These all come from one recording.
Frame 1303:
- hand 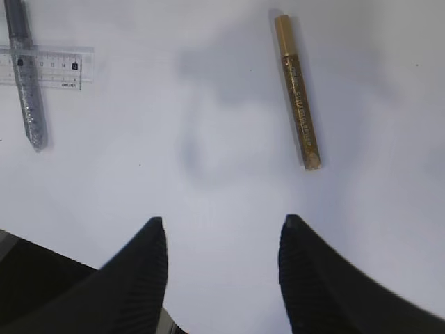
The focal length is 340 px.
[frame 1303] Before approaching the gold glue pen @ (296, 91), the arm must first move 2.6 inches right and 0.2 inches up.
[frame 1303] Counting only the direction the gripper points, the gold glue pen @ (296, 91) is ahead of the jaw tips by 6.9 inches.
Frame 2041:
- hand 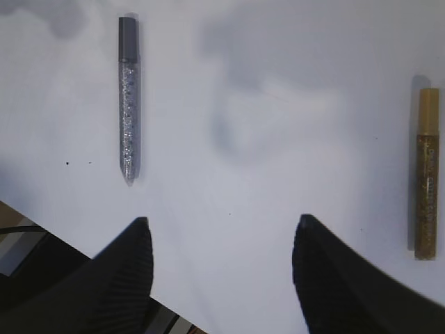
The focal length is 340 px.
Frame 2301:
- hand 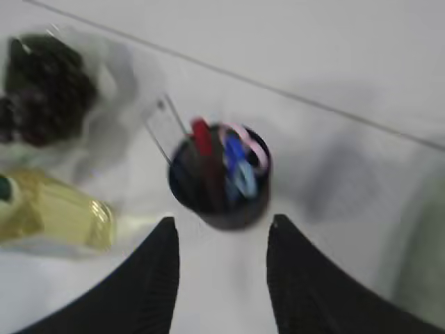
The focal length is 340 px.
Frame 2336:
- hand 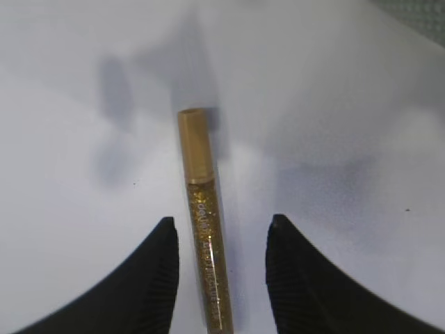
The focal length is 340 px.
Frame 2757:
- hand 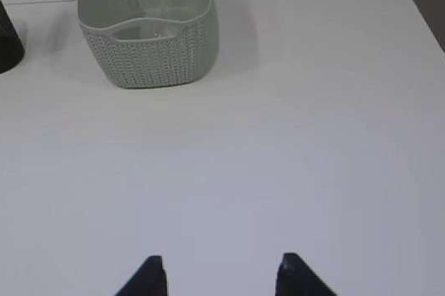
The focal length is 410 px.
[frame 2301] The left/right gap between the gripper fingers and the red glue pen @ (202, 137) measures 0.5 inches left.
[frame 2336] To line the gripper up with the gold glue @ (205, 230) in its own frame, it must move 1.0 inches down.
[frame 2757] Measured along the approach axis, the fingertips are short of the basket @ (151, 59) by 15.0 inches.
